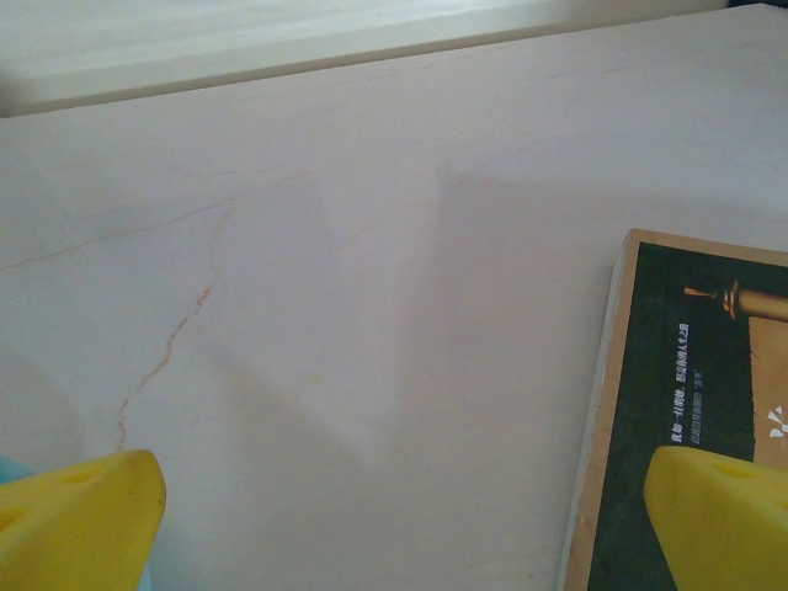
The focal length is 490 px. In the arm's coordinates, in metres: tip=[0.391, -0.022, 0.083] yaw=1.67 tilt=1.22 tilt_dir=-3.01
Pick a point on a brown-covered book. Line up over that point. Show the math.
Brown-covered book: at (693, 362)
Going straight down, the gripper lands at: (425, 566)
Gap right in the picture ≈ 0.093 m
Gap up in the picture ≈ 0.055 m
Picture right, in the arm's axes = (cos(yaw), sin(yaw)) = (cos(1.67), sin(1.67)) = (-0.099, 0.995)
Picture up, in the arm's axes = (-sin(yaw), cos(yaw)) = (-0.995, -0.099)
Move = gap right × picture right + gap up × picture up = 0.093 × (-0.099, 0.995) + 0.055 × (-0.995, -0.099) = (-0.064, 0.087) m
Target = tip + move = (0.391, -0.022) + (-0.064, 0.087) = (0.327, 0.065) m
Distance to move = √((-0.064)² + 0.087²) = 0.108 m
Lined up already (within 0.02 m)? 0.108 ≥ 0.02, so no
